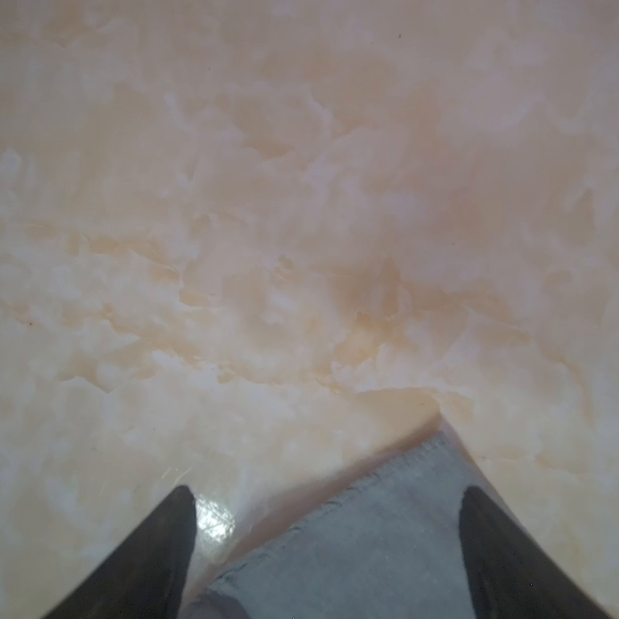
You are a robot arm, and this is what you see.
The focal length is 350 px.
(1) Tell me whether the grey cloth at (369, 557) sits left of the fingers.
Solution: no
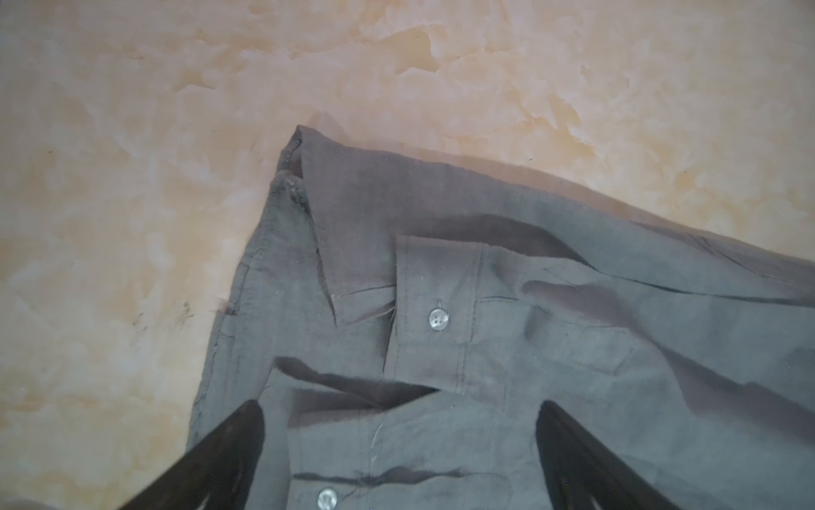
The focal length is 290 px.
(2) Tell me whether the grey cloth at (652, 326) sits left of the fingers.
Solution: no
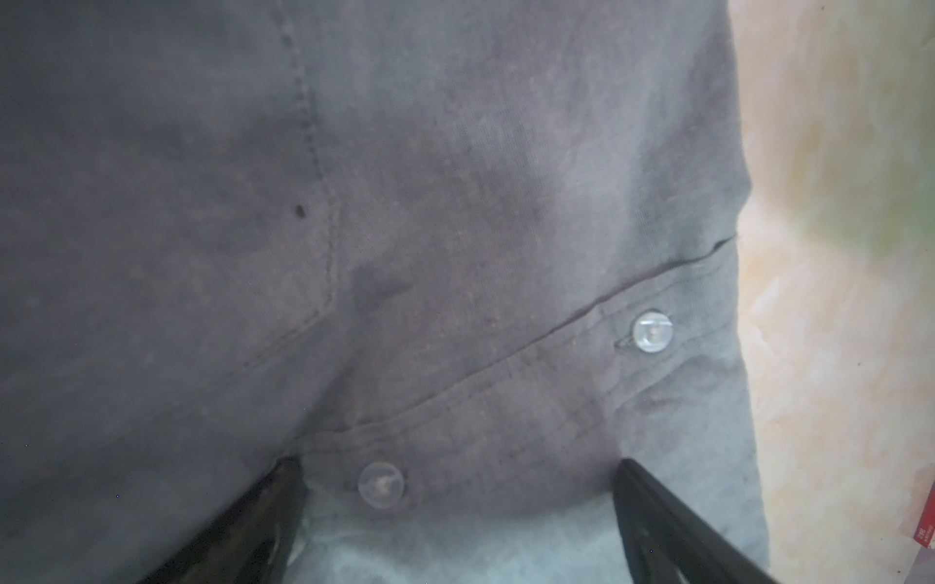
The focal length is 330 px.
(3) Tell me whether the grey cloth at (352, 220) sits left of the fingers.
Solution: yes
